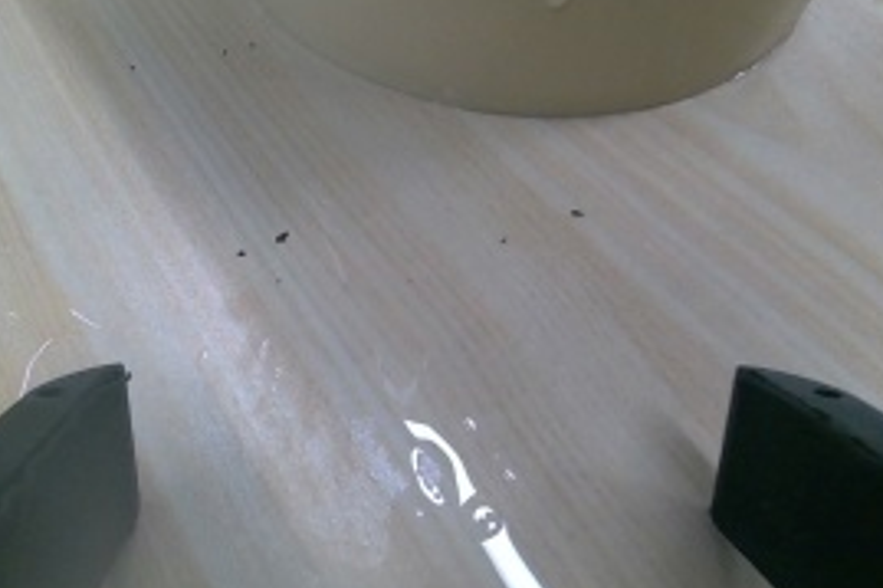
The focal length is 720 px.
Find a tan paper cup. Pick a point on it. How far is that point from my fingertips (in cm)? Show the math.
Where the fingertips would meet: pixel (419, 401), depth ≈ 11.2 cm
Tan paper cup: pixel (497, 41), depth ≈ 12.4 cm
Forward = object depth - fingertip depth = 12.4 - 11.2 = 1.2 cm
Right of the fingertips ≈ 1.5 cm
Down from the fingertips ≈ -6.2 cm
Total distance = √(forward² + right² + down²) = √(1.2² + 1.5² + (-6.2)²) = 6.5 cm
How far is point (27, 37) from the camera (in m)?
0.15
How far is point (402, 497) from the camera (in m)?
0.10
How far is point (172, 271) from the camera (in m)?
0.12
